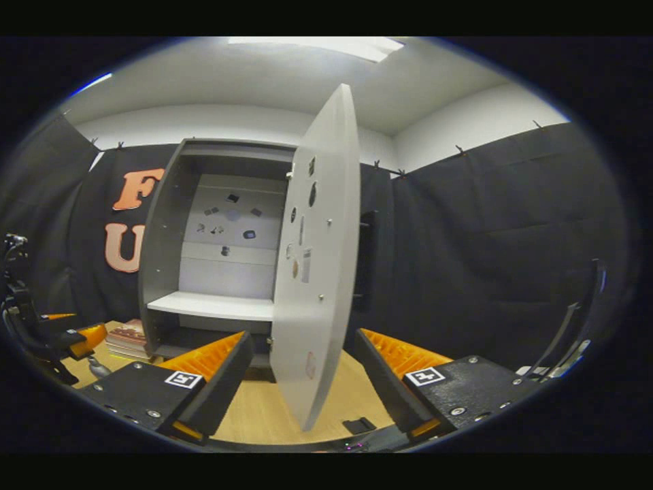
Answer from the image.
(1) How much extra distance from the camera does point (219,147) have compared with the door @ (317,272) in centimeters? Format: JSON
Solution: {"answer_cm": 33.4}
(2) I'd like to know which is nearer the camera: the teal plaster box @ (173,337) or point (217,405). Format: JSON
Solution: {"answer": null}
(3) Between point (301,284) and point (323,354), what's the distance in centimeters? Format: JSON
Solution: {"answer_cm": 13.5}
